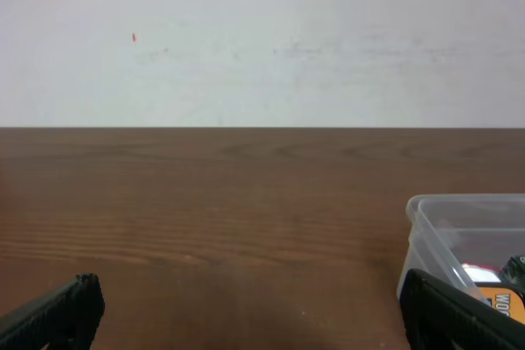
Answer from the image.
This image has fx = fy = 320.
[request] How far sideways must you move the gripper to be aligned with the container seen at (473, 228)? I need it in millimetres. Roughly is fine.
[reply] 195 mm right, roughly.
[request] How far is the container beyond where the jaws currently end, along the gripper axis? I need it in millimetres. Roughly is fine.
[reply] Something like 148 mm.
